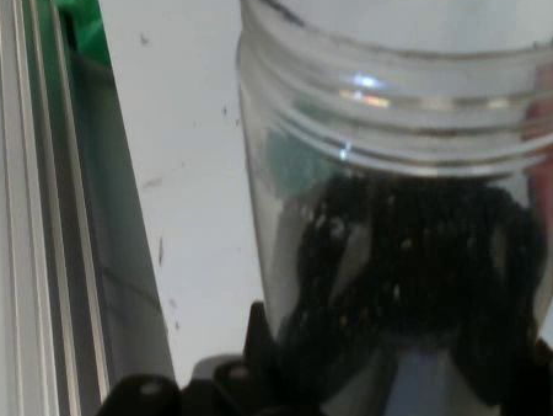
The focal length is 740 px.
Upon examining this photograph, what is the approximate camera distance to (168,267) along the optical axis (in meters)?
0.462

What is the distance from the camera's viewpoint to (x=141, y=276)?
0.763 meters

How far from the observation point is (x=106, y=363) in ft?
1.867

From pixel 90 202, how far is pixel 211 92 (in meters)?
0.231

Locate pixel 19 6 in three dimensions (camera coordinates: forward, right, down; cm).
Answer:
(79.0, -27.6, -21.6)

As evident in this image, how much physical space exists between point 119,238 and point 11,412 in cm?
24.8

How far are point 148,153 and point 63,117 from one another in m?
0.236

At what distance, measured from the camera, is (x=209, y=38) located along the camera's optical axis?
19.96 inches

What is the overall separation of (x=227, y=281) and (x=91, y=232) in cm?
25.5

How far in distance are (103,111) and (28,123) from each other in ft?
0.597

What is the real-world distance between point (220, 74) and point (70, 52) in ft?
1.267

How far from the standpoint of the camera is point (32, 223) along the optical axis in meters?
0.614

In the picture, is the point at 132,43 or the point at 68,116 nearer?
the point at 132,43

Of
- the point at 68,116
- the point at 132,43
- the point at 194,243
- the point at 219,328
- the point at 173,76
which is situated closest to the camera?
the point at 219,328

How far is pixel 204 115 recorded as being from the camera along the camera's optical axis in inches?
19.11

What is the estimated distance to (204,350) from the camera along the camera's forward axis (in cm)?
42.0

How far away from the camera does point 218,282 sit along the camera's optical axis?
430mm

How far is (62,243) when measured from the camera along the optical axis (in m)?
0.606

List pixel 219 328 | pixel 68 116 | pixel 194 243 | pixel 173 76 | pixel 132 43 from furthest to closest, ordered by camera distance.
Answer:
pixel 68 116 > pixel 132 43 > pixel 173 76 > pixel 194 243 > pixel 219 328

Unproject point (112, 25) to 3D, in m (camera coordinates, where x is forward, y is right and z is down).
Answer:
(0.602, -0.134, -0.149)

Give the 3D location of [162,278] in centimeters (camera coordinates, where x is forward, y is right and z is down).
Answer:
(46.2, -7.1, 4.4)

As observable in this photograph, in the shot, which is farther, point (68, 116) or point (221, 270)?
point (68, 116)
